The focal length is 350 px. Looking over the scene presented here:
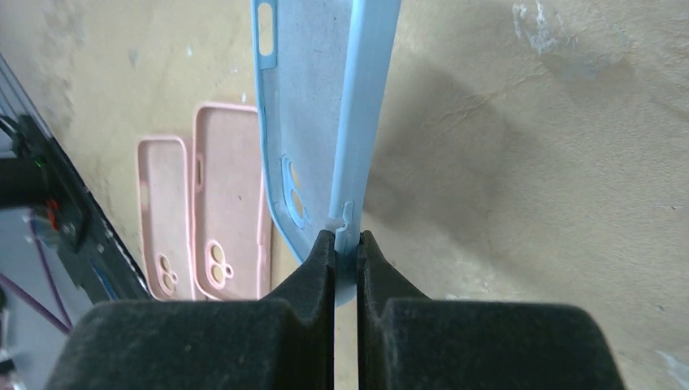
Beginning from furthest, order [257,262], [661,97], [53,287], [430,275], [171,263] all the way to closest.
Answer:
[53,287] → [171,263] → [257,262] → [430,275] → [661,97]

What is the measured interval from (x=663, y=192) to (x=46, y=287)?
2.233 feet

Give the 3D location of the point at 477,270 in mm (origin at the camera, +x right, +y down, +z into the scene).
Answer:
(63, 34, 175)

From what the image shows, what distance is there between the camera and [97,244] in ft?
1.31

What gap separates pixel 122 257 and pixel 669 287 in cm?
43.8

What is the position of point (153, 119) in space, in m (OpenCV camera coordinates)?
(-0.175, -0.072, 0.310)

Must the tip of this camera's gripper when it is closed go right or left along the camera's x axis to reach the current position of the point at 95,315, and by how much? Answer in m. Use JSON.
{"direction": "left", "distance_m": 0.024}

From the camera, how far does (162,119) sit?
0.30 m

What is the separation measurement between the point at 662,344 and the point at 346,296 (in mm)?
130

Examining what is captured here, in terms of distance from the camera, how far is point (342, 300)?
11.6cm

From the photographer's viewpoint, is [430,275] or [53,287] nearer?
[430,275]

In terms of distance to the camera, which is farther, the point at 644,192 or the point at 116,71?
the point at 116,71

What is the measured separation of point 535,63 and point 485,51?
2.2 cm

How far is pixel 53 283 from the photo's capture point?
0.48 metres

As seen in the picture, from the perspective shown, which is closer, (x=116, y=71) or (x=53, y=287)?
(x=116, y=71)

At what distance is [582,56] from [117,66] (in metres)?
0.37

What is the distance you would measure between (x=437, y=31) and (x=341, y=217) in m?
0.11

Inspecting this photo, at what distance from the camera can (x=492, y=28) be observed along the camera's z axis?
0.16 metres

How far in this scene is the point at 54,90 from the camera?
414 mm

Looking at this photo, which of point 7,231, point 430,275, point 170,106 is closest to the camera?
point 430,275

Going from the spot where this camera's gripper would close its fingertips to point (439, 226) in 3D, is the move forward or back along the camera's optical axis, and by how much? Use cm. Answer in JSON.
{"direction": "forward", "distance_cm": 3.3}

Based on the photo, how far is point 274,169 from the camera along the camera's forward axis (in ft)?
0.55

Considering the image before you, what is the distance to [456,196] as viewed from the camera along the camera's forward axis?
17.5cm

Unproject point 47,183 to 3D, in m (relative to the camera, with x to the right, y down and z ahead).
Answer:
(-0.366, -0.021, 0.420)

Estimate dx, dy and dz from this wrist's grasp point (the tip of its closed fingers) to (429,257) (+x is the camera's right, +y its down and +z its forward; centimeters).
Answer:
(4.3, 1.5, 3.8)

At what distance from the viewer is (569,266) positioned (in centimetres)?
15.2

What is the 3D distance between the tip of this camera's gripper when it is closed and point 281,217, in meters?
0.04
